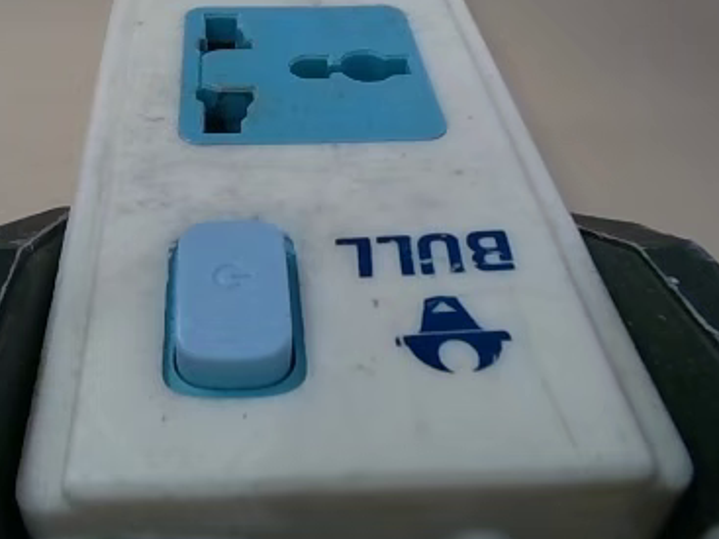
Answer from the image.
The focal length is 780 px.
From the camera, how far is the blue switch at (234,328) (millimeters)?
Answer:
Approximately 67 mm
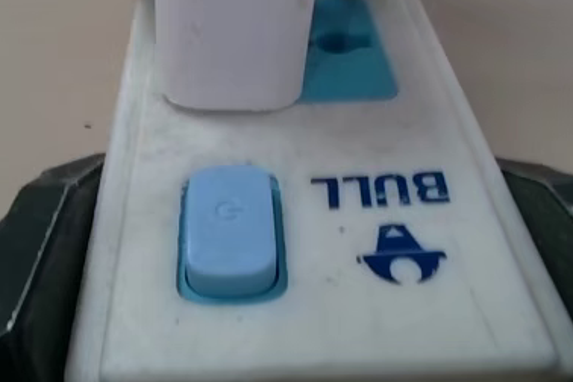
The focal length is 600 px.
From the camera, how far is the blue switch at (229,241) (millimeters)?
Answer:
Approximately 71 mm
